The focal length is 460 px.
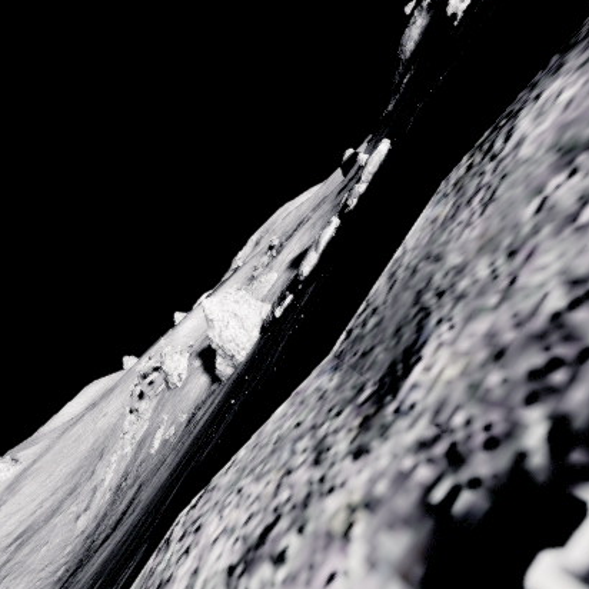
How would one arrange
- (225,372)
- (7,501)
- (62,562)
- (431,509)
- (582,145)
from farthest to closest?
(7,501)
(62,562)
(225,372)
(582,145)
(431,509)

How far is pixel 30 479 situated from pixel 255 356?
46.7 metres

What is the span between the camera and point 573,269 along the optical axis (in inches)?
22.4

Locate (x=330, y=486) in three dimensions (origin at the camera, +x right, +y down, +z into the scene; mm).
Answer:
(55, 292, 658)

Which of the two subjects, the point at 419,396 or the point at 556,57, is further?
the point at 556,57

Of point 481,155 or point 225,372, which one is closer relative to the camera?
point 481,155

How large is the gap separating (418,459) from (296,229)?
34861 mm

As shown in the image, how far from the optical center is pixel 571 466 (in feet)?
1.28

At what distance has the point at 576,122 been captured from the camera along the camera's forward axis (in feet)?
2.66

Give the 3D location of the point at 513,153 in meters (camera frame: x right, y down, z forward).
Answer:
(0.43, -0.27, 0.95)

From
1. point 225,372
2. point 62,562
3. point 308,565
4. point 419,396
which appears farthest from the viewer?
point 62,562

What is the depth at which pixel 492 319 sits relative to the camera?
2.10ft

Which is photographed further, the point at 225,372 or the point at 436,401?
the point at 225,372

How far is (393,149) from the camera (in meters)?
11.0

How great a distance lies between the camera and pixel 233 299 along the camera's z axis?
18.6 metres

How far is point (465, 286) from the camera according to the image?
2.57 ft

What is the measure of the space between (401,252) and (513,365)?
66cm

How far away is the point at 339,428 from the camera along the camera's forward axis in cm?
79

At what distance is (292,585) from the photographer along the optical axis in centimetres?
56

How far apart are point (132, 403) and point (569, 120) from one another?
35.1m

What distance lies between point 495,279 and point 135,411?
112 ft

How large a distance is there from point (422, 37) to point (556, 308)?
124ft

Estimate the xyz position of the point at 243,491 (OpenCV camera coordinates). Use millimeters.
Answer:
(-105, 409, 897)
